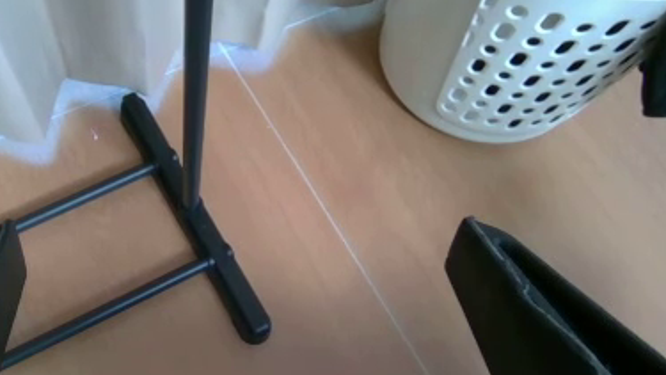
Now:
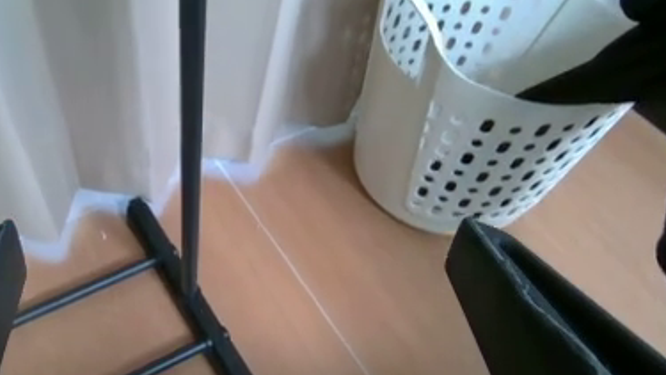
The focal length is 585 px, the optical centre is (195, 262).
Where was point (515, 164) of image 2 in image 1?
[574, 67]
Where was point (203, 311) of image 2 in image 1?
[205, 227]
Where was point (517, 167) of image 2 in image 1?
[575, 71]
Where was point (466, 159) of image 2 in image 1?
[517, 59]
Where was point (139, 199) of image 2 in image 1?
[134, 95]
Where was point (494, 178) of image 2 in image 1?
[545, 82]
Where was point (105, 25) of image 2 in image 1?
out of view
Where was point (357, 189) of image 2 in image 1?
[381, 84]
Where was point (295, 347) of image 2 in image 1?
[304, 266]
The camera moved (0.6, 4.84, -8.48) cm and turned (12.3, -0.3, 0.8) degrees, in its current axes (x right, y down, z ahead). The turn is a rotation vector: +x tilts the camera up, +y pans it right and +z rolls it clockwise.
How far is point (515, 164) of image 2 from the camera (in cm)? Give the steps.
Same point in image 1: (574, 67)
Lens distortion: too large to triangulate
Depth by eye ≈ 79.7 cm
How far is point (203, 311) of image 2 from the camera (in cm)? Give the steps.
Same point in image 1: (205, 227)
Lens distortion: small
Corrected for the turn = (205, 227) rotated by (-12.3, 0.3, -0.8) degrees = (209, 353)
Shift in y = 353 − 311 = 42 px
Pixels from centre = 353 − 262 = 91 px
Depth = (focal length × move down − pixels from centre × move ahead) / shift = (585 × 4.84 − 91 × (-8.48)) / 42 = (2831.4 − (-771.68)) / 42 = 3603.08 / 42 = 85.8 cm
